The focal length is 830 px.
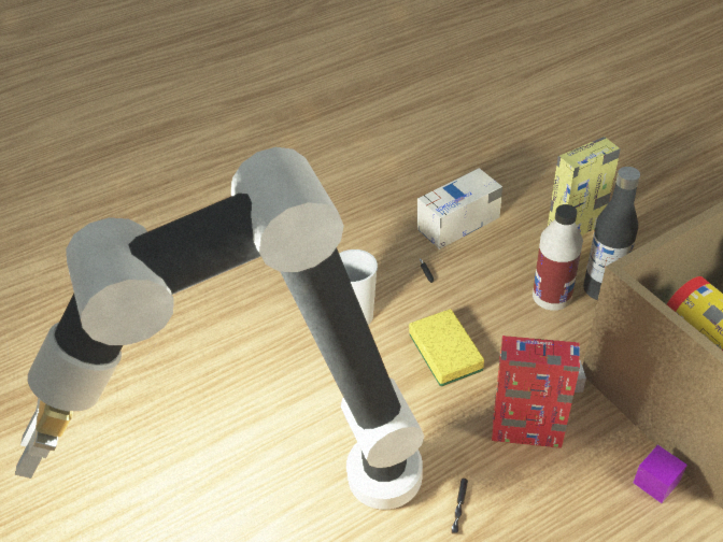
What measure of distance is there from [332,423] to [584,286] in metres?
0.454

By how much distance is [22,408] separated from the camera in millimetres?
1200

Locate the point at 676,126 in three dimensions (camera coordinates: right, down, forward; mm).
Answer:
(603, -277, 1581)

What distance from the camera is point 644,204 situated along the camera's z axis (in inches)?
56.36

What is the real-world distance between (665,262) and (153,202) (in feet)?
2.885

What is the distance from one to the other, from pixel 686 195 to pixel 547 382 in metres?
0.615

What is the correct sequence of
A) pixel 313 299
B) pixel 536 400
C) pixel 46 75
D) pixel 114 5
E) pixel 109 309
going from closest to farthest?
pixel 109 309
pixel 313 299
pixel 536 400
pixel 46 75
pixel 114 5

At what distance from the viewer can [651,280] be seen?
1.098 meters

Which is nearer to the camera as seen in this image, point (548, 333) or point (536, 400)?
point (536, 400)

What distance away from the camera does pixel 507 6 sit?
6.310 ft

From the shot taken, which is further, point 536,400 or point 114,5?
point 114,5

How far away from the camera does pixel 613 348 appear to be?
1093mm

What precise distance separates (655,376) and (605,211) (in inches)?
10.49

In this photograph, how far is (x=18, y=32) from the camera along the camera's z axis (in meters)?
1.937

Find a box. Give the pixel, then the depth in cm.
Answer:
(535, 390), 102.6 cm

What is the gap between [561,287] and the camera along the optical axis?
48.76 inches

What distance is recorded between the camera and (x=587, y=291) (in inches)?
50.80

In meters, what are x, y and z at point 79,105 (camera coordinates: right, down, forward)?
(-0.575, -0.336, 1.720)
